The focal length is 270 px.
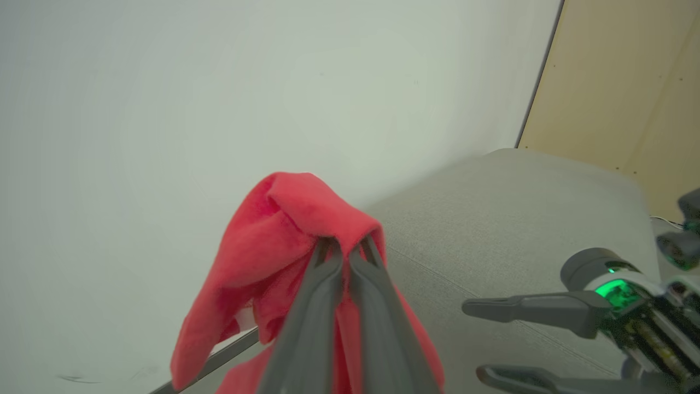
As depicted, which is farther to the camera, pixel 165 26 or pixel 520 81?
pixel 520 81

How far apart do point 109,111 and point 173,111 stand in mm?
73

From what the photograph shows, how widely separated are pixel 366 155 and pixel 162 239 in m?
0.474

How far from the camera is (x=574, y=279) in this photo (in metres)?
0.184

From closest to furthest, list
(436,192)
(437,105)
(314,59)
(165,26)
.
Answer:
1. (165,26)
2. (314,59)
3. (436,192)
4. (437,105)

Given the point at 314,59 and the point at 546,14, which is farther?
the point at 546,14

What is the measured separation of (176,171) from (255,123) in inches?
5.67

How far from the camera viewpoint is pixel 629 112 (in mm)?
1256

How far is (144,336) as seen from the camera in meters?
0.450

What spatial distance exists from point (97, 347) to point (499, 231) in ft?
2.327

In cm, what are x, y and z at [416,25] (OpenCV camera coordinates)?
(16.9, -40.1, 65.1)

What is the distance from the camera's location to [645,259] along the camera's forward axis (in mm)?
458

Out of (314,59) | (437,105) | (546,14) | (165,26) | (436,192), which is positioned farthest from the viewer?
(546,14)

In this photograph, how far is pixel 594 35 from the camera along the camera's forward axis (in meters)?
1.233

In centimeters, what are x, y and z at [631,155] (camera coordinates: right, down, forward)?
(145.6, -16.8, 129.9)

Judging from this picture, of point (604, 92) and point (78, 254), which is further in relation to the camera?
point (604, 92)

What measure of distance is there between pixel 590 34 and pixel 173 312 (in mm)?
1951

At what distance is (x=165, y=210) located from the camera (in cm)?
40.6

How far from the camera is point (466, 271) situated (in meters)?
0.428

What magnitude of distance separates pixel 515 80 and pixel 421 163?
2.541ft

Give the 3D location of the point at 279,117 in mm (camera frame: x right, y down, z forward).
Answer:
(-127, -129, 489)

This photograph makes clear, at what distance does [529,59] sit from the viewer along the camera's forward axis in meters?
1.274

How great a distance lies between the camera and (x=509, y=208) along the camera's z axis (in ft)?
1.907
